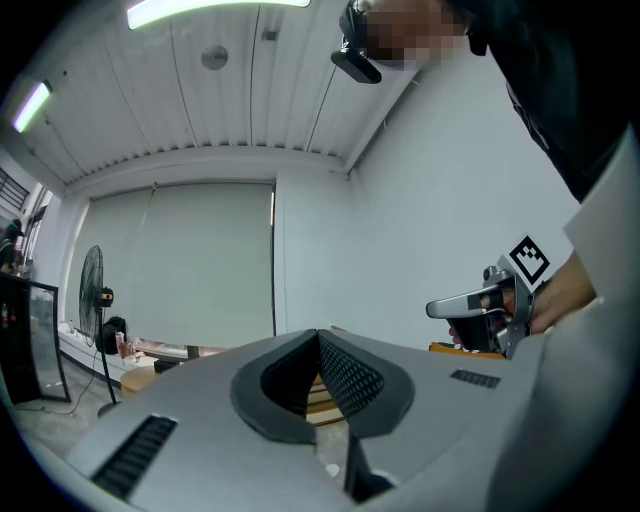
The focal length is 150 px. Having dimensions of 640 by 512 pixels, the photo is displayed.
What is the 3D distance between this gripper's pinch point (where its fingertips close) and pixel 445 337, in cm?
122.3

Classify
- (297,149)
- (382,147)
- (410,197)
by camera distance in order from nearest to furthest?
1. (410,197)
2. (382,147)
3. (297,149)

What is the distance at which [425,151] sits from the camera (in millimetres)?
921

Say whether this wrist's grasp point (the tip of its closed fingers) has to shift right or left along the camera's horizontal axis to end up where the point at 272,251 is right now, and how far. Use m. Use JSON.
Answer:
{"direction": "left", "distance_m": 0.446}

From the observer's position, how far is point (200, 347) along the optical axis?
110.3 cm

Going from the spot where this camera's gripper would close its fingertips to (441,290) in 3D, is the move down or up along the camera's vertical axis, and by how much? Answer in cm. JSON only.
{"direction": "down", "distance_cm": 19.1}

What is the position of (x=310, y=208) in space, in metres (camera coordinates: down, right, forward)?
(-0.502, -0.076, 1.567)

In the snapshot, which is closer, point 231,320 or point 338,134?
point 231,320

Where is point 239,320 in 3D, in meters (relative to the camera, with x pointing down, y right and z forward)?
(0.601, -0.720, 1.240)

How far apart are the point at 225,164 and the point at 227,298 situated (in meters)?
1.419

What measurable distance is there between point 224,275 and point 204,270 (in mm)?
208

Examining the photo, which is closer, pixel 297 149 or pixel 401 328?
pixel 401 328

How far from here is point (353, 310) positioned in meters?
1.440

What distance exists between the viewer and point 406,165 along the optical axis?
1.113 metres

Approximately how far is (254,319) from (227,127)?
1.973m

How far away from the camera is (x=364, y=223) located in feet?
5.385

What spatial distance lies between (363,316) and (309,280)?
2.234 ft

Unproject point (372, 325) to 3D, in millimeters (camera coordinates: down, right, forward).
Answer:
(738, 577, 1453)

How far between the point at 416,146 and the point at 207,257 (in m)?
2.155

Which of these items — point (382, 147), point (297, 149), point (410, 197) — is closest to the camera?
point (410, 197)

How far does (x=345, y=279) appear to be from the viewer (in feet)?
4.907

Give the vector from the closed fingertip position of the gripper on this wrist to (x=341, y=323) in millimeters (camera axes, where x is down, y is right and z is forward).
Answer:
(604, 222, 1263)

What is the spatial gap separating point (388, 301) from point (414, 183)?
1.069 meters

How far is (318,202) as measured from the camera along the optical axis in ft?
5.300

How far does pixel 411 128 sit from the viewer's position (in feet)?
3.252

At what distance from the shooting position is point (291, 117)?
120.0 centimetres

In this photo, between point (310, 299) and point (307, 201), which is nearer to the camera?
point (310, 299)
